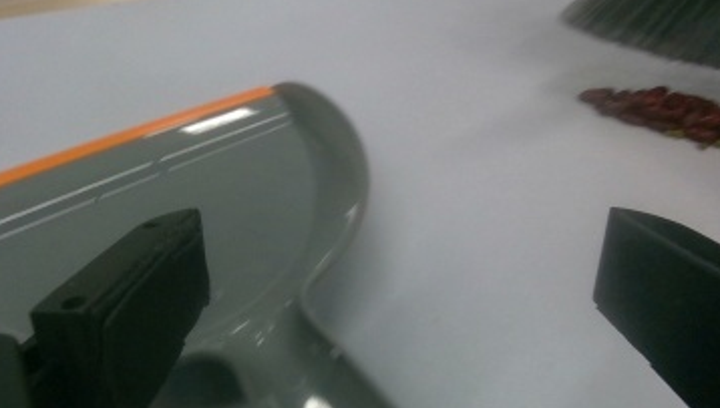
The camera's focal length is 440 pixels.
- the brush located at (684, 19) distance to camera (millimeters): 255
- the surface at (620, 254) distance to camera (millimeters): 86
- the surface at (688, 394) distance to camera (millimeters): 71
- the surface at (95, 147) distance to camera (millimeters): 208
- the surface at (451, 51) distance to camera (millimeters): 314
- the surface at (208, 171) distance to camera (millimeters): 206
